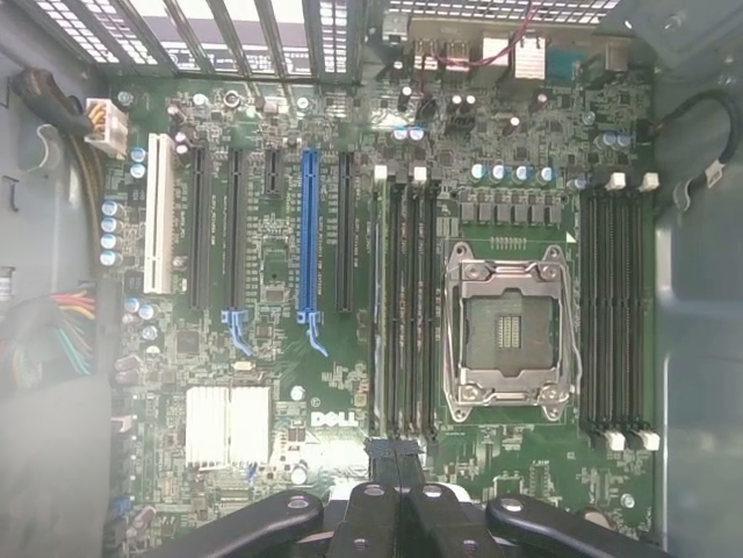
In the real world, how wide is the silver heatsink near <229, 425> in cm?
The silver heatsink near <229, 425>: about 4.5 cm.

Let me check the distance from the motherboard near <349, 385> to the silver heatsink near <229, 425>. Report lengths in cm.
About 6.9 cm apart.

